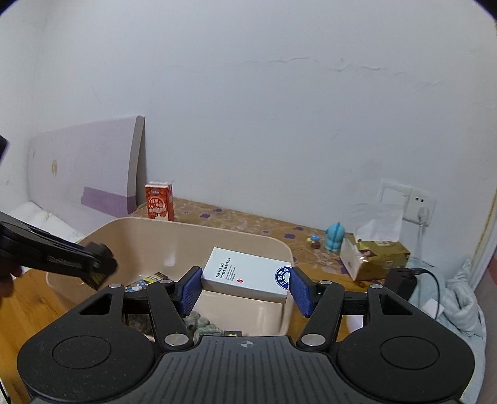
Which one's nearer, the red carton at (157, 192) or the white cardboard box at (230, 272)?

the white cardboard box

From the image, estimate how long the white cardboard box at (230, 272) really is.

5.0cm

